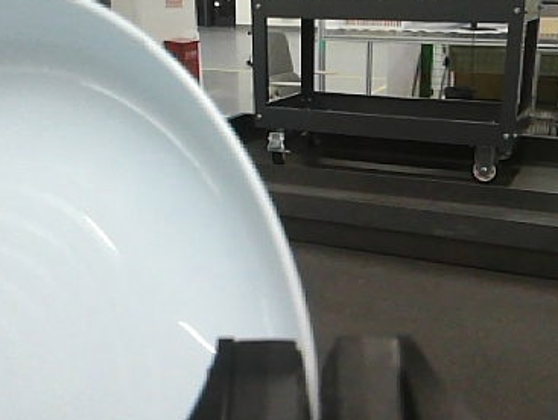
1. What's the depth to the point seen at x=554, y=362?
0.813 m
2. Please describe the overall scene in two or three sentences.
A large, glossy, pale dish fills the left side of the view, with its rim beside the dark gripper fingers at the bottom. Behind it is a dark surface, and beyond that stands a black metal cart on caster wheels. The background appears to be an indoor workspace with a light-coloured floor and various furnishings.
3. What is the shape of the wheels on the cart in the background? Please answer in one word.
Round
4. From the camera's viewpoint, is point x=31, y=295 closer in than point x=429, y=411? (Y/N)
N
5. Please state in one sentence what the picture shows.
The picture shows a pale, glossy dish close to the camera at a dark gripper, with a black wheeled cart in an indoor space behind it.
